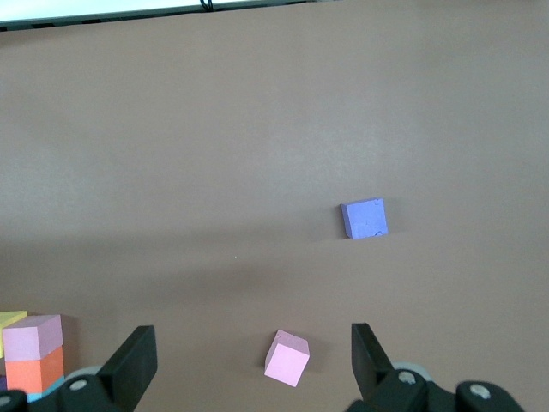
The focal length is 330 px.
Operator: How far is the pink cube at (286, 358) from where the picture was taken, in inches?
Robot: 22.2 inches from the camera.
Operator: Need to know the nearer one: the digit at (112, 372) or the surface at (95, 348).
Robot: The digit at (112, 372) is closer.
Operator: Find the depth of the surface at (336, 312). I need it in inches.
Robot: The depth is 24.3 inches.
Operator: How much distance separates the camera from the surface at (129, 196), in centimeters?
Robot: It's 61.7 centimeters away.
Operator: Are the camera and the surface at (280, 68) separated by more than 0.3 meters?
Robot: yes
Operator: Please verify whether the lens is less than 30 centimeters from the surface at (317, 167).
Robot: no
